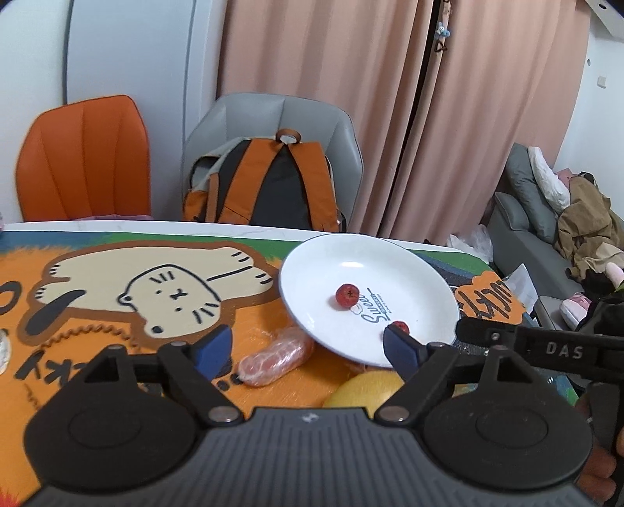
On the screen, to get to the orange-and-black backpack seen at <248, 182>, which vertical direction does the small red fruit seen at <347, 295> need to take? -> Up
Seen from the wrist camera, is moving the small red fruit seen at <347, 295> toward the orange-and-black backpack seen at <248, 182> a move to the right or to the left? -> Left
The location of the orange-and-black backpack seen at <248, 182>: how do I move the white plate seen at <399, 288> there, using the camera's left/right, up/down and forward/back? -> Left by 25.2 cm, up by 20.8 cm, forward by 26.1 cm
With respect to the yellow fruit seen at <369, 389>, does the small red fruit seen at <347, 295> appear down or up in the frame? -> Up
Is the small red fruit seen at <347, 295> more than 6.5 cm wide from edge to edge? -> No
